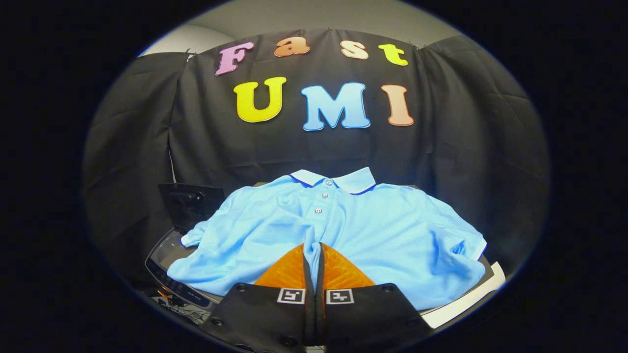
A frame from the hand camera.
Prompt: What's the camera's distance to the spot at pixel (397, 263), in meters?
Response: 0.117 meters

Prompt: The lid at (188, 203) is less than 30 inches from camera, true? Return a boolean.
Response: true

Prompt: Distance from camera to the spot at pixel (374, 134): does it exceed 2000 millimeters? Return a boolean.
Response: false

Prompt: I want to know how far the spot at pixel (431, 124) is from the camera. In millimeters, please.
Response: 722 millimeters

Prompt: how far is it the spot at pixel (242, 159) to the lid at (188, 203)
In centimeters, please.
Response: 52.0 centimeters

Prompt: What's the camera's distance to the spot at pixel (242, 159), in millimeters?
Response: 838 millimeters

